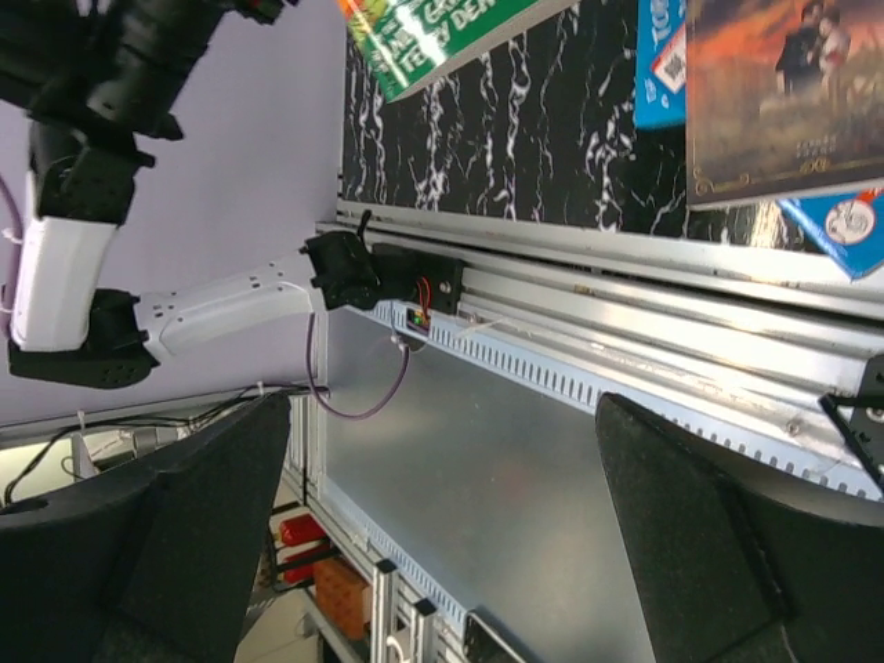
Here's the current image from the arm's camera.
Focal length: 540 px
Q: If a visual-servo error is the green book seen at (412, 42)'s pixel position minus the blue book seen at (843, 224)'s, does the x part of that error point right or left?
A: left
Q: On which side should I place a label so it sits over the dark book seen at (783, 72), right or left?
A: right
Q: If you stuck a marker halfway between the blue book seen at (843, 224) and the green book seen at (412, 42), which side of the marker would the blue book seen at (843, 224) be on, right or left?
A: right
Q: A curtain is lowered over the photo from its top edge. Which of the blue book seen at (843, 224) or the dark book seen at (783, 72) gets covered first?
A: the dark book
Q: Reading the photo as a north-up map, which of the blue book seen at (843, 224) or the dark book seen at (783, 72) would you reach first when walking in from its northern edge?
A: the dark book
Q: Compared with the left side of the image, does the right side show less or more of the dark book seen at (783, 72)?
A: more
